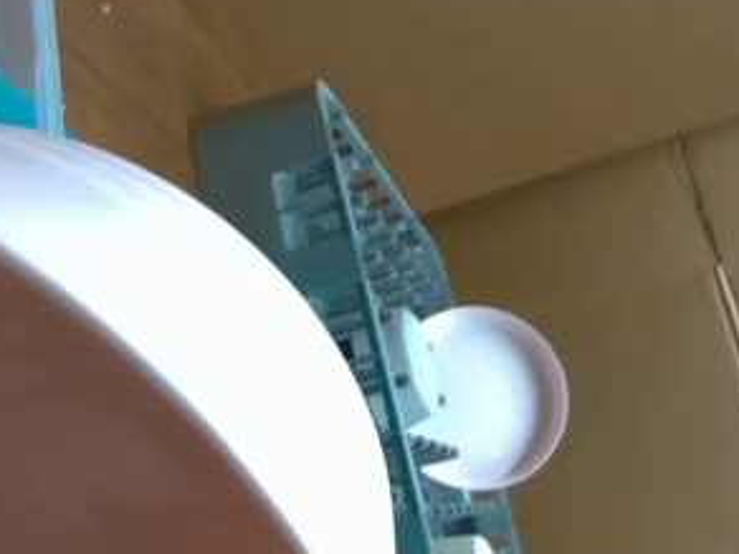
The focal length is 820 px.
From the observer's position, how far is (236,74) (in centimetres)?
76.7

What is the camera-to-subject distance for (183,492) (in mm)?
121

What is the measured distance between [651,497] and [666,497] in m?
0.019

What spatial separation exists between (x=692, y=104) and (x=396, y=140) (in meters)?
0.388

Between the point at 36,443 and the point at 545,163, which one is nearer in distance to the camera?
the point at 36,443

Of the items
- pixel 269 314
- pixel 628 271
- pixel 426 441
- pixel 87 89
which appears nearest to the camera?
pixel 269 314

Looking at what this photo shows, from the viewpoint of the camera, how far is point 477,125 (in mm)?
970

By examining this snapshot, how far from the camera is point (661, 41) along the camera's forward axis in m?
0.895

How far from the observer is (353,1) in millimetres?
731

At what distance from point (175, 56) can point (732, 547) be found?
878 mm

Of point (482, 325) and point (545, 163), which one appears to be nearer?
point (482, 325)

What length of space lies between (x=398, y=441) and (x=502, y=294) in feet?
2.245

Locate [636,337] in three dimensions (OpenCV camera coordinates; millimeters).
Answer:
(366, 84, 1115)

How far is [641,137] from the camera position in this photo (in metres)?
1.096

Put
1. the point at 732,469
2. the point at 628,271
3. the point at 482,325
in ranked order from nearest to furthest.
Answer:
the point at 482,325
the point at 732,469
the point at 628,271

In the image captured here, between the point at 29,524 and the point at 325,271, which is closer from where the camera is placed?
the point at 29,524

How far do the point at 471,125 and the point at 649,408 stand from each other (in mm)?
451

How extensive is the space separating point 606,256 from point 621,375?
6.72 inches

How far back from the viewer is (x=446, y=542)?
0.584 meters

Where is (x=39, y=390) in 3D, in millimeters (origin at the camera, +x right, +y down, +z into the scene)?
(-48, 17, 121)

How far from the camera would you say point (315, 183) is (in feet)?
1.940

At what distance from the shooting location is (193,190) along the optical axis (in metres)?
0.591

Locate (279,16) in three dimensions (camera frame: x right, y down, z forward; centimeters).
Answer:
(-7.8, -22.7, 72.9)
